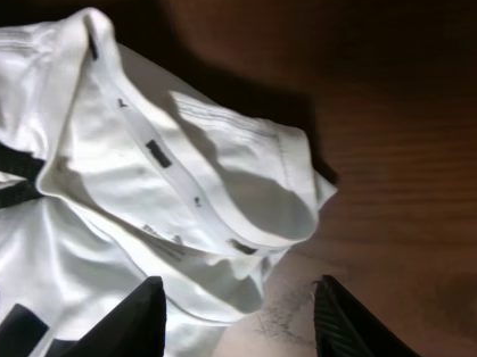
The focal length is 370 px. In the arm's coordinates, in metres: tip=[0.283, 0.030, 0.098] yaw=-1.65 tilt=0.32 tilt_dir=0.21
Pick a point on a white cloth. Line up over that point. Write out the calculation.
White cloth: at (180, 183)
Going straight down, the gripper lands at: (254, 229)
Gap right in the image ≈ -0.035 m
Gap up in the image ≈ 0.019 m
Image right, in the arm's axes = (cos(yaw), sin(yaw)) = (cos(-1.65), sin(-1.65)) = (-0.079, -0.997)
Image up, in the arm's axes = (-sin(yaw), cos(yaw)) = (0.997, -0.079)
Move = gap right × image right + gap up × image up = -0.035 × (-0.079, -0.997) + 0.019 × (0.997, -0.079) = (0.022, 0.033) m
Goal = tip + move = (0.283, 0.030) + (0.022, 0.033) = (0.305, 0.063) m
Distance to move = √(0.022² + 0.033²) = 0.040 m
Lined up to begin with (within 0.02 m)? 0.040 ≥ 0.02, so no
